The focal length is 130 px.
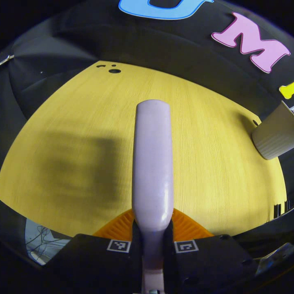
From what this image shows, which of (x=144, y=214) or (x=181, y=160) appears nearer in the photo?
(x=144, y=214)

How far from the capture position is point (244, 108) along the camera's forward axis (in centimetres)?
61.2

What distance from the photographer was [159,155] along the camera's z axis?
11.6cm

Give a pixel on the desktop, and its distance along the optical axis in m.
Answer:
[86,122], 0.294 m

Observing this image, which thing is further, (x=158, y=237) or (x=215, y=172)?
(x=215, y=172)

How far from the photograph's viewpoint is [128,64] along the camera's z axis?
53.4 cm

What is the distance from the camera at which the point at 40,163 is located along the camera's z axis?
0.208m

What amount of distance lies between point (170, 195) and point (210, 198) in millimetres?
219

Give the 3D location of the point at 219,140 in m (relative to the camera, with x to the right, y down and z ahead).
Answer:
(0.232, -0.026, 0.376)

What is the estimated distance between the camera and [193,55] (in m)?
0.398

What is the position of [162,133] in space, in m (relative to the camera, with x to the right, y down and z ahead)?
(0.015, -0.015, 0.124)

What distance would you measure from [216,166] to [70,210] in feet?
1.190

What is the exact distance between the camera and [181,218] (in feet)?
0.344

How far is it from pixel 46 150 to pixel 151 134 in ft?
0.825

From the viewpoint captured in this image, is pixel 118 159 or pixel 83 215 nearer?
pixel 83 215

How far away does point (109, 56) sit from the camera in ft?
1.552

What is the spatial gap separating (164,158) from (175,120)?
0.285 m

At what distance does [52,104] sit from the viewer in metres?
0.298
